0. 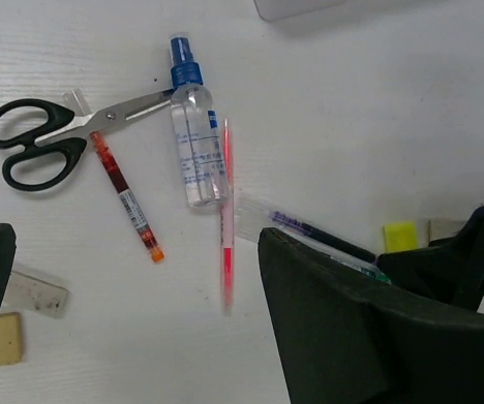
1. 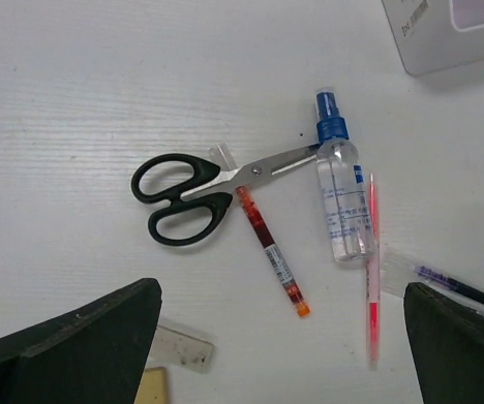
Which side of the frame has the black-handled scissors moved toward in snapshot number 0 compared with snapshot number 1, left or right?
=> left
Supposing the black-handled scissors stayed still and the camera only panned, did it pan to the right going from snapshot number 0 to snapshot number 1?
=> no
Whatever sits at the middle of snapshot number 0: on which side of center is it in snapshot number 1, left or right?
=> right
